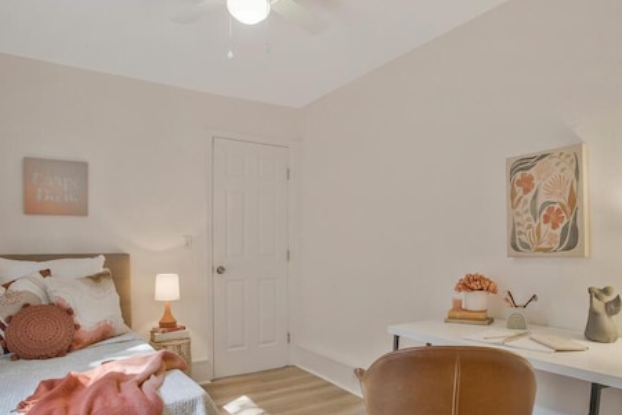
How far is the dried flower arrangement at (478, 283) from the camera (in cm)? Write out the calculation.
Edges: (455, 285), (498, 286)
Actual size: about 23.3 cm
Size in the image = sqrt((498 - 455)^2 + (286 - 285)^2) = 43 px
Focal length: about 450 px
Depth = focal length * actual size / size in the image = 450 * 23.3 / 43 = 243.8 cm
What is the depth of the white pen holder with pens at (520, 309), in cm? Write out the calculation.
Edges: (509, 290), (509, 329)
Actual size: about 19.4 cm
Size in the image = 329 - 290 = 39 px
Depth = focal length * actual size / size in the image = 450 * 19.4 / 39 = 223.8 cm
